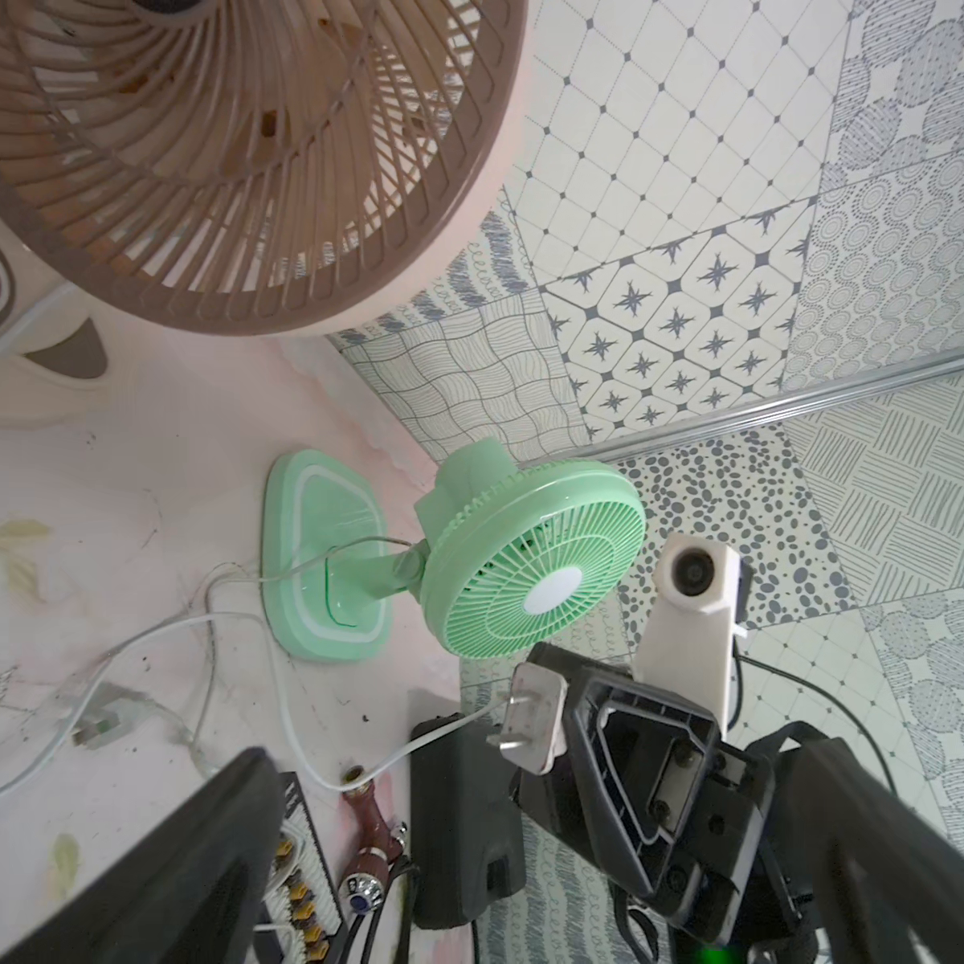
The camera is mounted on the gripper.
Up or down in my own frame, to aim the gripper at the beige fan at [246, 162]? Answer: The gripper should go up.
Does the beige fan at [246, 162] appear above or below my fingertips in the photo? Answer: The beige fan at [246, 162] appears above the fingertips in the photo.
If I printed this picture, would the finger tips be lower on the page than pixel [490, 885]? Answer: No.
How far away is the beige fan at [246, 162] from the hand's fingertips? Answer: I estimate 9 in.
